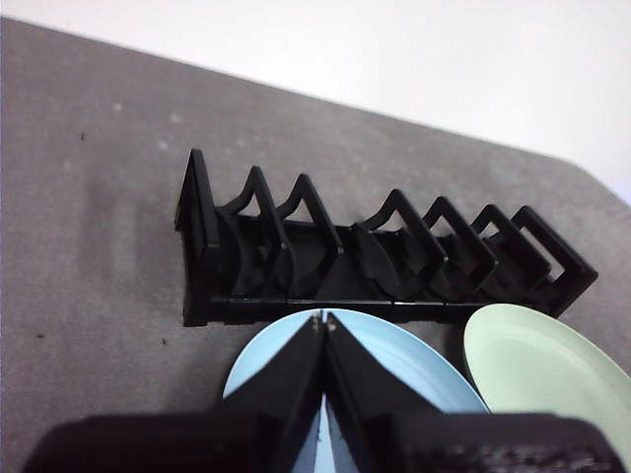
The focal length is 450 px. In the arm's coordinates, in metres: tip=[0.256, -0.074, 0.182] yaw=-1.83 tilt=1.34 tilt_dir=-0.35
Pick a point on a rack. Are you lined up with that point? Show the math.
Rack: pixel (375, 258)
Going straight down, the gripper lands: below the picture
Gap right in the picture ≈ 0.108 m
Gap up in the picture ≈ 0.263 m
Picture right, in the arm's axes = (cos(yaw), sin(yaw)) = (cos(-1.83), sin(-1.83)) = (-0.256, -0.967)
Picture up, in the arm's axes = (-sin(yaw), cos(yaw)) = (0.967, -0.256)
Move = gap right × picture right + gap up × picture up = 0.108 × (-0.256, -0.967) + 0.263 × (0.967, -0.256) = (0.227, -0.172) m
Goal = tip + move = (0.256, -0.074) + (0.227, -0.172) = (0.483, -0.246) m
Distance to move = √(0.227² + (-0.172)²) = 0.285 m
Lined up (within 0.02 m)? 0.285 ≥ 0.02, so no
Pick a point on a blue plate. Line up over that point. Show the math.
Blue plate: pixel (394, 360)
Going straight down, the gripper lands: below the picture
Gap right in the picture ≈ 0.122 m
Gap up in the picture ≈ 0.156 m
Picture right, in the arm's axes = (cos(yaw), sin(yaw)) = (cos(-1.83), sin(-1.83)) = (-0.256, -0.967)
Picture up, in the arm's axes = (-sin(yaw), cos(yaw)) = (0.967, -0.256)
Move = gap right × picture right + gap up × picture up = 0.122 × (-0.256, -0.967) + 0.156 × (0.967, -0.256) = (0.120, -0.158) m
Goal = tip + move = (0.256, -0.074) + (0.120, -0.158) = (0.376, -0.232) m
Distance to move = √(0.120² + (-0.158)²) = 0.198 m
Lined up before moving (within 0.02 m)? 0.198 ≥ 0.02, so no
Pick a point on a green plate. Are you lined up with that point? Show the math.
Green plate: pixel (537, 366)
Going straight down, the gripper lands: below the picture
Gap right in the picture ≈ 0.285 m
Gap up in the picture ≈ 0.202 m
Picture right, in the arm's axes = (cos(yaw), sin(yaw)) = (cos(-1.83), sin(-1.83)) = (-0.256, -0.967)
Picture up, in the arm's axes = (-sin(yaw), cos(yaw)) = (0.967, -0.256)
Move = gap right × picture right + gap up × picture up = 0.285 × (-0.256, -0.967) + 0.202 × (0.967, -0.256) = (0.122, -0.327) m
Goal = tip + move = (0.256, -0.074) + (0.122, -0.327) = (0.378, -0.401) m
Distance to move = √(0.122² + (-0.327)²) = 0.349 m
Lined up (within 0.02 m)? 0.349 ≥ 0.02, so no
